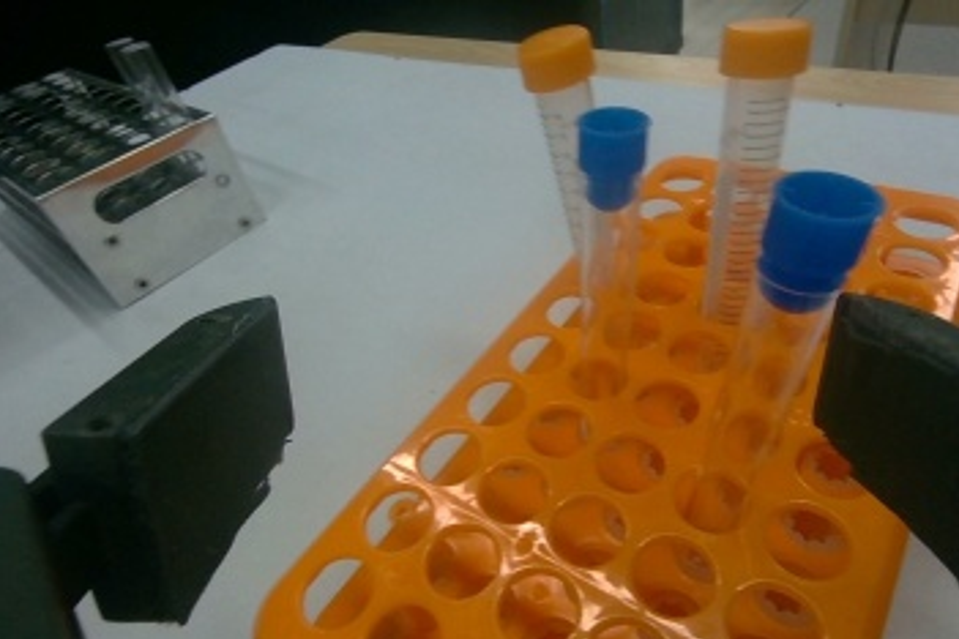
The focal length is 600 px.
I want to know how far the blue cap near (613, 126) is from the orange-capped tube near (556, 55). Report lengths in inches. Leave out the unit. 1.5
Determine the physical width of the blue cap near (613, 126). Report lengths in inches. Leave out the unit. 0.5
Can you see whether the blue cap near (613, 126) or the orange-capped tube near (556, 55) is farther from the camera? orange-capped tube
Before I go further, how long is the blue cap near (613, 126)? Report lengths in inches. Leave out the unit. 0.9
Depth estimate for the orange rack, please. Report lengths in inches. Leave out the unit. 5.8
